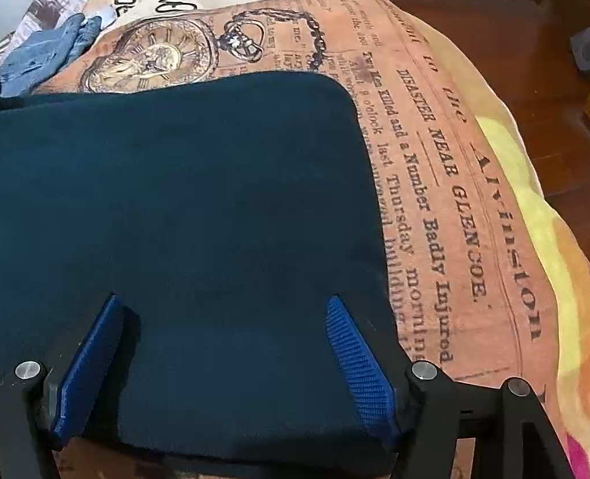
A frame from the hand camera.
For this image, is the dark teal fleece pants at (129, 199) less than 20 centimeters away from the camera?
Yes
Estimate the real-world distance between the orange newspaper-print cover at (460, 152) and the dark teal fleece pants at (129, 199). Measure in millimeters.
Approx. 190 millimeters
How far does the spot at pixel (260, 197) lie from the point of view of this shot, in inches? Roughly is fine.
Approx. 6 inches
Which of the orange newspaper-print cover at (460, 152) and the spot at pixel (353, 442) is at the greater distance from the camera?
The orange newspaper-print cover at (460, 152)
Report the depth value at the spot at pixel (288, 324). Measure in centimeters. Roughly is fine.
Approx. 11 centimeters
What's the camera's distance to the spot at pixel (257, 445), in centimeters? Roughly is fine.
Approx. 9 centimeters
